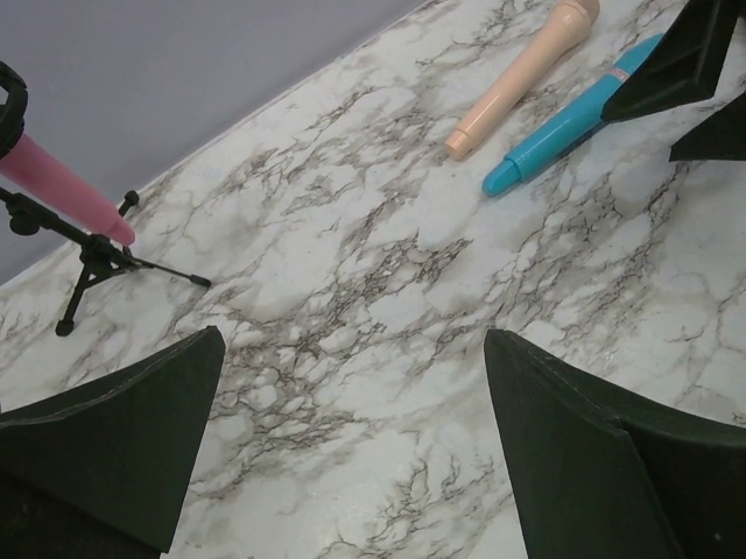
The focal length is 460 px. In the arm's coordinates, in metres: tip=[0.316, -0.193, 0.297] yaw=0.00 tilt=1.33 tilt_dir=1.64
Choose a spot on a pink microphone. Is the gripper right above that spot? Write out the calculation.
Pink microphone: at (27, 163)
Spot straight below the gripper: (446, 441)
Offset right in the image ~ -0.271 m
Offset up in the image ~ 0.176 m
Image right, in the arm's axes = (cos(yaw), sin(yaw)) = (cos(0.00), sin(0.00)) = (1.000, 0.000)
Image up, in the arm's axes = (-sin(yaw), cos(yaw)) = (0.000, 1.000)
Move = offset right * image right + offset up * image up = -0.271 * (1.000, 0.000) + 0.176 * (0.000, 1.000) = (-0.271, 0.176) m
Goal = tip + move = (0.316, -0.193) + (-0.271, 0.176) = (0.045, -0.017) m
Distance to move = sqrt((-0.271)**2 + 0.176**2) = 0.323 m
Lined up (within 0.02 m)? 0.323 >= 0.02, so no
